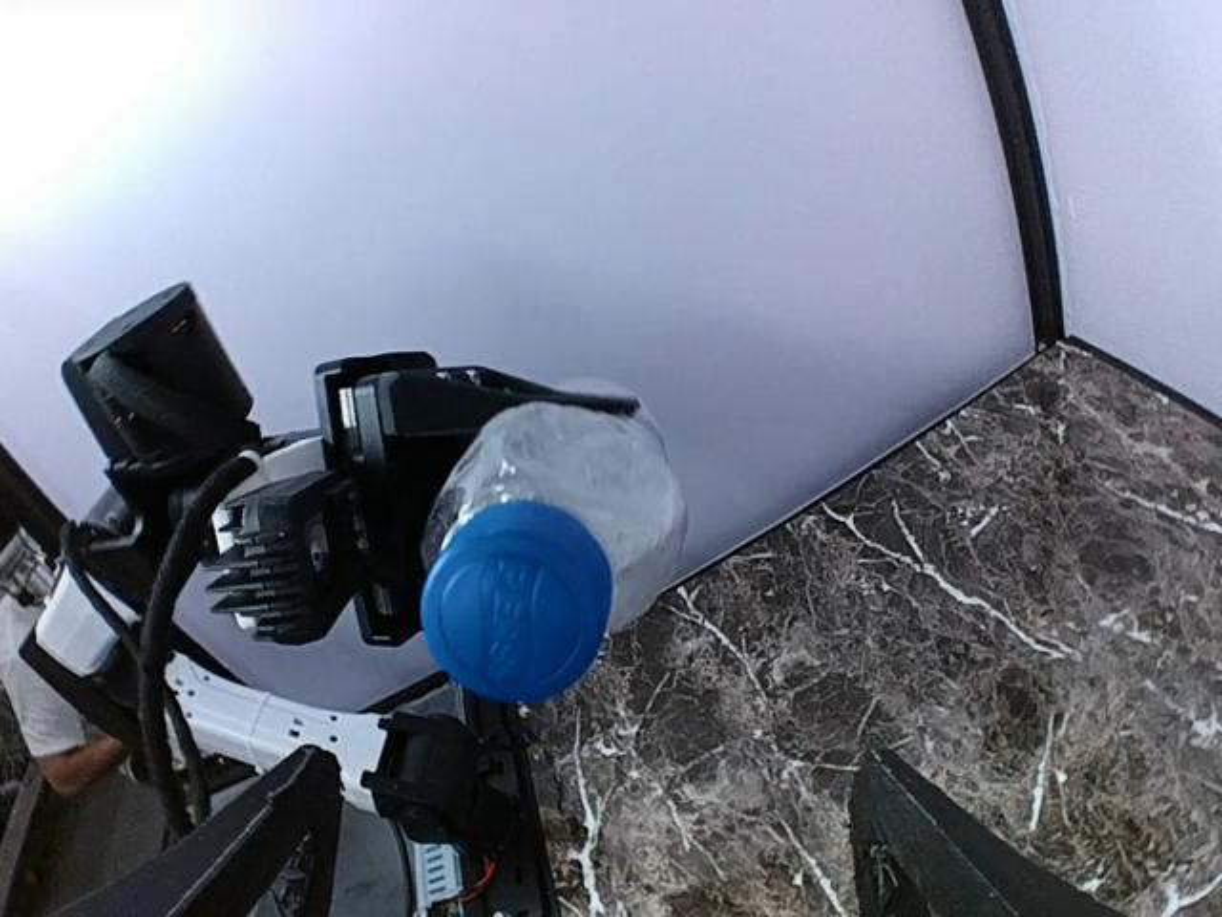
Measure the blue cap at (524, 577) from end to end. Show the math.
Real size ~ 3.2 cm
Endpoints: (486, 695), (548, 507)
Apparent size = sqrt((548 - 486)**2 + (695 - 507)**2) = 198 px
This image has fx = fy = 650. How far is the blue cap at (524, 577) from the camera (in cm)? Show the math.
Distance from the camera = focal length * real size / apparent size = 650 * 3.2 / 198 = 10.5 cm
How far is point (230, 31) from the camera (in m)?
0.35
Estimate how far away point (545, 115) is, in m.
0.44
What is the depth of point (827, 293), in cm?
56.3
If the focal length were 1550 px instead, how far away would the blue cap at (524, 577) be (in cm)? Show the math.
Distance from the camera = focal length * real size / apparent size = 1550 * 3.2 / 198 = 25.1 cm
